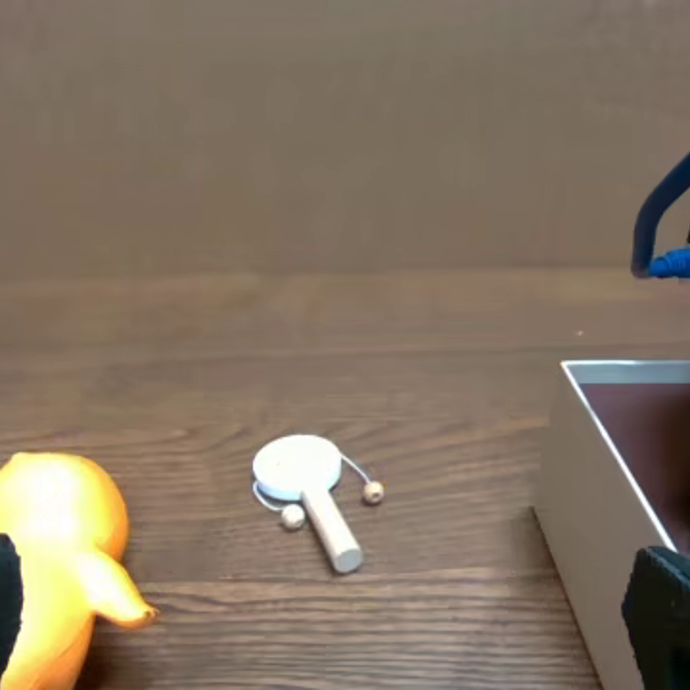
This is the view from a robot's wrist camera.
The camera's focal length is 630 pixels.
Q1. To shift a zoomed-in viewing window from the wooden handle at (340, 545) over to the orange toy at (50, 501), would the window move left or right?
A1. left

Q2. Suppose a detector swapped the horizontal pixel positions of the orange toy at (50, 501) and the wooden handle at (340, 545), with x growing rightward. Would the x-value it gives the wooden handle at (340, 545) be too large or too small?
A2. too small

